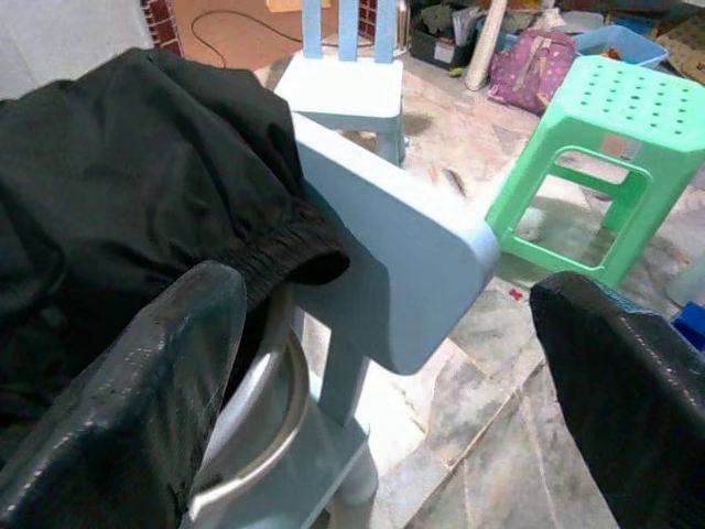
What is the depth value of the spot at pixel column 503, row 401, in inches? Return JSON. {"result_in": 34.2}
What is the depth value of the spot at pixel column 149, row 162, in inches? Return JSON. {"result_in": 11.3}
What is the depth value of the spot at pixel column 562, row 204, in inches? Return JSON. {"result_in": 47.6}
What is the depth value of the spot at pixel column 420, row 271, in inches? Return JSON. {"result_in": 12.2}
